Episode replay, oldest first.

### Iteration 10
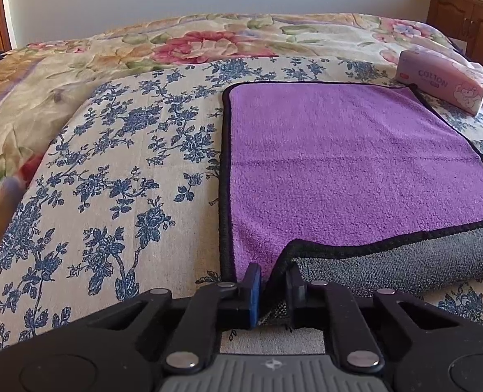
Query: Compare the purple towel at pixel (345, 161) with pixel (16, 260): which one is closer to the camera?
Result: pixel (16, 260)

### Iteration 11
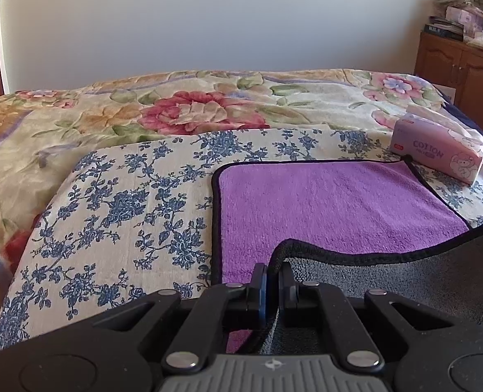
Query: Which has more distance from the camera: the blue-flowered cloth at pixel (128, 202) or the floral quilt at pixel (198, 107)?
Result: floral quilt
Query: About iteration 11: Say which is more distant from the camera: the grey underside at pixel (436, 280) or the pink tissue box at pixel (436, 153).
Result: pink tissue box
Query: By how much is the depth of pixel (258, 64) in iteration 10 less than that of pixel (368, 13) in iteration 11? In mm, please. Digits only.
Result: 943
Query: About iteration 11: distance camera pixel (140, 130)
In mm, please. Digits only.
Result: 561
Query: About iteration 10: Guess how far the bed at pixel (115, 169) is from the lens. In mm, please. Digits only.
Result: 274
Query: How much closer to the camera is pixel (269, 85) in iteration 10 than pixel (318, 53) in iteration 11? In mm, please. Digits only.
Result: 1149
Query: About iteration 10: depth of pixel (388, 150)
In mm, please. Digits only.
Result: 281
